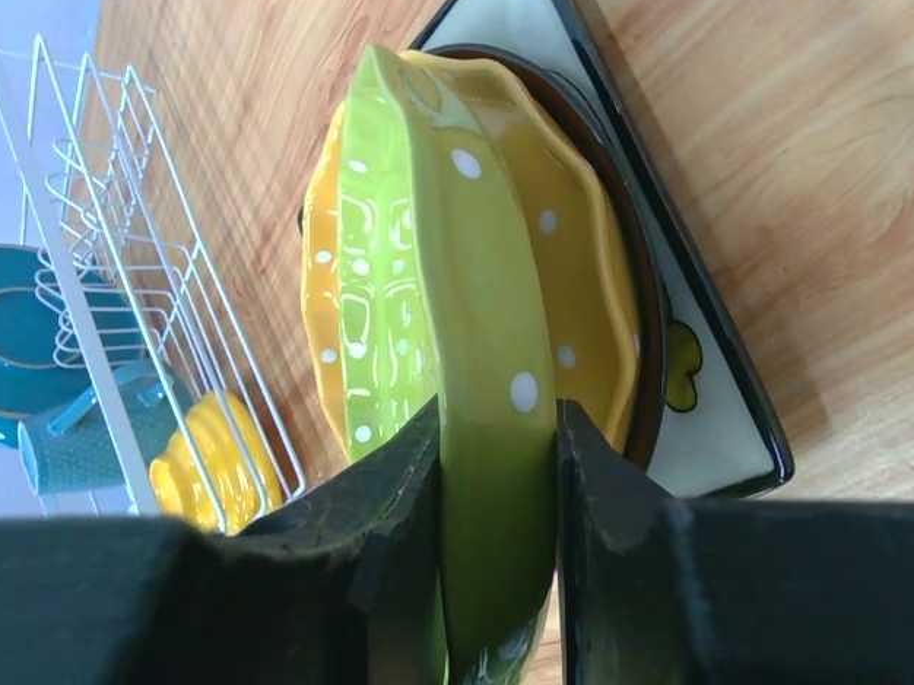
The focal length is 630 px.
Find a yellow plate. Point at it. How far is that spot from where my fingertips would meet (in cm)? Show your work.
Where the fingertips would meet: at (508, 407), depth ≈ 14.9 cm
Yellow plate: at (573, 225), depth ≈ 17.1 cm
Ahead = object depth - fingertip depth = 17.1 - 14.9 = 2.2 cm
Right of the fingertips ≈ 1.7 cm
Down from the fingertips ≈ -4.7 cm
Distance = sqrt(ahead^2 + right^2 + down^2) = sqrt(2.2^2 + 1.7^2 + (-4.7)^2) = 5.5 cm
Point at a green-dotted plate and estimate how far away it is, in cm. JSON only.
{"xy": [438, 282], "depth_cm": 11.6}
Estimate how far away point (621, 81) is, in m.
0.222
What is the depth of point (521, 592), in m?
0.115
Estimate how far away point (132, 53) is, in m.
0.539
